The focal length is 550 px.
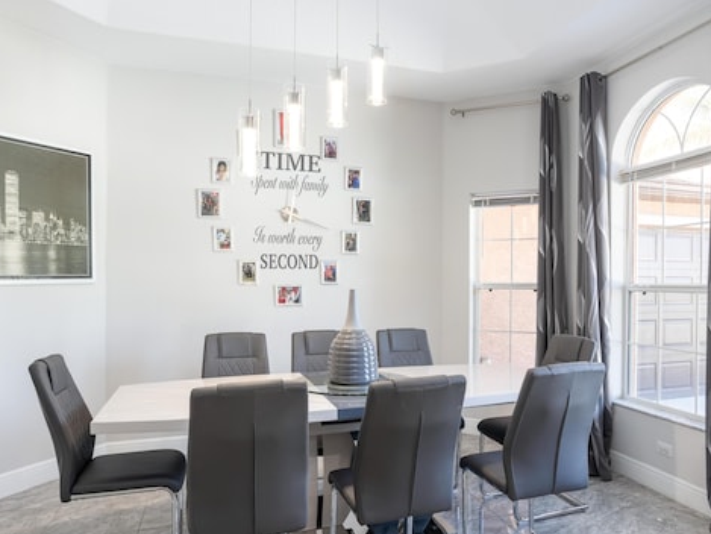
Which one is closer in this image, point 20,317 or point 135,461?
point 135,461

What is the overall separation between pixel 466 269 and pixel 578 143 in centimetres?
136

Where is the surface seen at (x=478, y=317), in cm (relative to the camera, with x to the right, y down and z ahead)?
(108, 45, 473)

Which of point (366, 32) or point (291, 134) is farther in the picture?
point (366, 32)

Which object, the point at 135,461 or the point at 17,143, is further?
the point at 17,143

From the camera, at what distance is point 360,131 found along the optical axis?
466cm

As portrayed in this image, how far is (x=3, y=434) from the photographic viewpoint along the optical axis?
11.6 ft

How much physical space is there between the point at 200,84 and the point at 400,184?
1751mm

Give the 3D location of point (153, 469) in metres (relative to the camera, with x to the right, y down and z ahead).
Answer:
(-0.88, 0.89, 2.44)

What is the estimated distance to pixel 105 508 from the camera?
3252 millimetres

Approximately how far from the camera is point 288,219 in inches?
176

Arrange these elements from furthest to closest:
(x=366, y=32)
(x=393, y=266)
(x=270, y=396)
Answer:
(x=393, y=266), (x=366, y=32), (x=270, y=396)

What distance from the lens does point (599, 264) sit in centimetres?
368

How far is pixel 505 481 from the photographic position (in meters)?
2.31

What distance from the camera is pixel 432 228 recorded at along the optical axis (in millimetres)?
4827

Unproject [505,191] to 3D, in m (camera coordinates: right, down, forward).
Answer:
(1.26, -0.63, 4.53)

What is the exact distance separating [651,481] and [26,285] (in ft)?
13.6

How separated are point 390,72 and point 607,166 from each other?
172 cm

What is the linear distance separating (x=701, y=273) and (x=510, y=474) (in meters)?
1.92

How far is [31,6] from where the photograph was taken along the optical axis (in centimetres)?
339

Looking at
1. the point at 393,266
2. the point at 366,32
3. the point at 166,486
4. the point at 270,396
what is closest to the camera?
the point at 270,396

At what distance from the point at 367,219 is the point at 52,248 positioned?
7.49 feet

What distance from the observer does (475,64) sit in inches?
158
